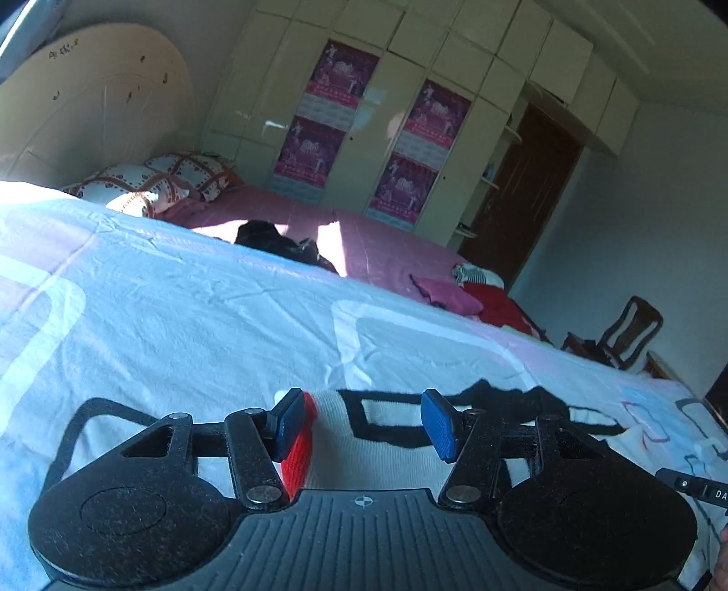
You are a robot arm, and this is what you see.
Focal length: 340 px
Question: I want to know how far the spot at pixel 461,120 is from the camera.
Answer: 218.9 cm

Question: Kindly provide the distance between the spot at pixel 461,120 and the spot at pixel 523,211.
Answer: 135.2 cm

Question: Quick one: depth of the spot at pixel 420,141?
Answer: 225.6 cm

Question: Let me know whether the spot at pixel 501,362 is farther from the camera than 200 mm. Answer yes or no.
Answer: yes

